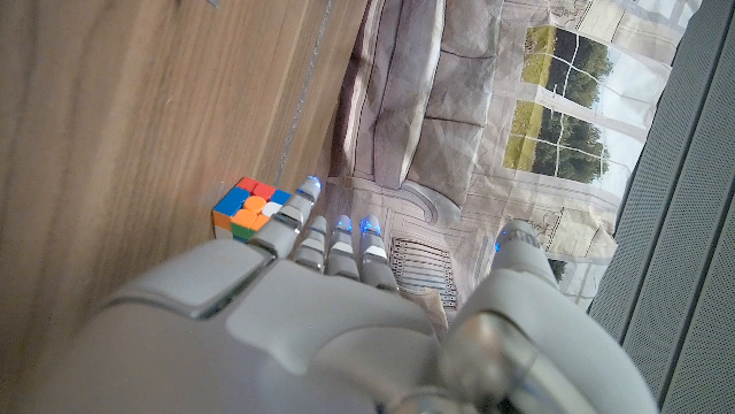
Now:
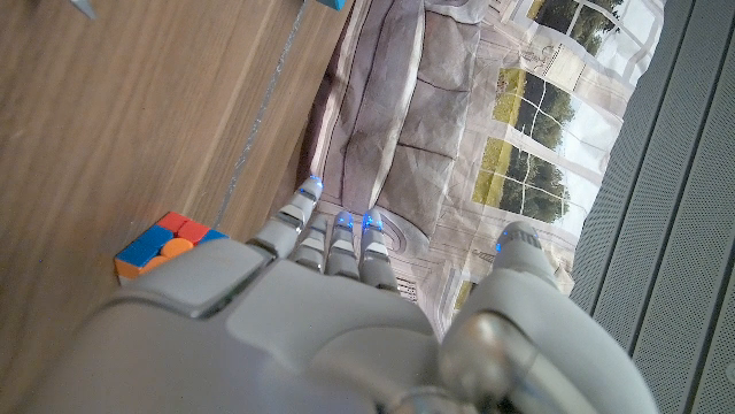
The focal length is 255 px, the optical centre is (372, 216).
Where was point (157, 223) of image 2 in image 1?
[237, 185]
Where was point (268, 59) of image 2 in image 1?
[307, 42]
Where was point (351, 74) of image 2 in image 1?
[376, 53]
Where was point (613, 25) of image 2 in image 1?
out of view
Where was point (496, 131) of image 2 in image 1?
[526, 94]
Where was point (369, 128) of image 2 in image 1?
[395, 105]
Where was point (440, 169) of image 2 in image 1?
[468, 138]
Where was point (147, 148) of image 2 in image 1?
[231, 119]
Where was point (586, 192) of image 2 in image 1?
[628, 149]
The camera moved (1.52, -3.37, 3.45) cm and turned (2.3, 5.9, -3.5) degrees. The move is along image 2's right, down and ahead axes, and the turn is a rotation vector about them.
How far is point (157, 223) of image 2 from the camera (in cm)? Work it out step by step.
Same point in image 1: (237, 185)
Lens distortion: small
Without the rotation = (237, 185) rotated by (-2.3, -5.9, 3.5) degrees = (204, 184)
Parallax in x = 204 - 157 = 47 px
Pixels from centre = 204 - 372 = -168 px
Depth = (focal length · move right - pixels from centre · move ahead) / parallax = (255 · 1.52 - (-168) · 3.45) / 47 = (387.6 - (-579.6)) / 47 = 967.2 / 47 = 20.6 cm
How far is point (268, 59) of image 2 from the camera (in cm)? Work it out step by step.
Same point in image 1: (307, 42)
Lens distortion: small, but non-square pixels can throw off triangulation
Depth ≈ 29.3 cm
